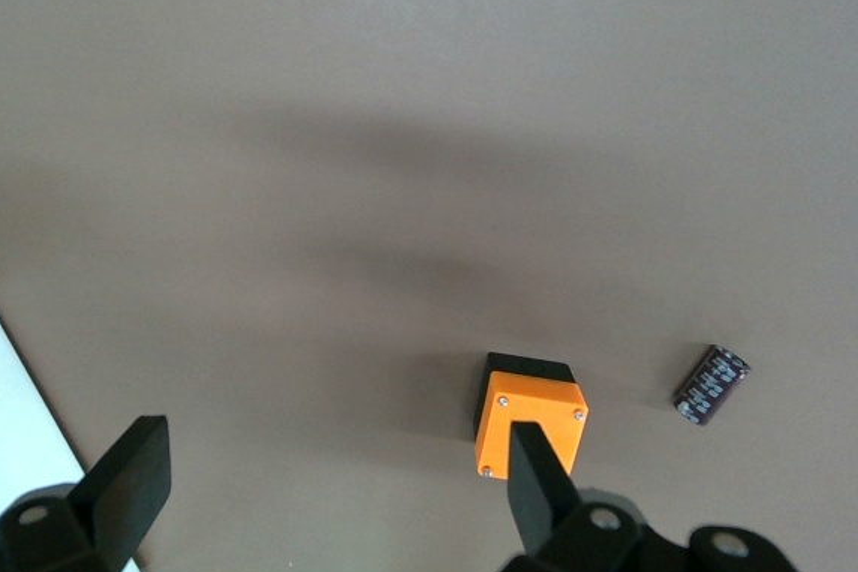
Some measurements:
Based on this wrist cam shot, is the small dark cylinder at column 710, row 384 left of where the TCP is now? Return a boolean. false
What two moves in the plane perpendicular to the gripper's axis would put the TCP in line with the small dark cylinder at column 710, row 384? right by 0.278 m / down by 0.104 m
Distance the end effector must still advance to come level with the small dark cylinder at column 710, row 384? approx. 0.287 m
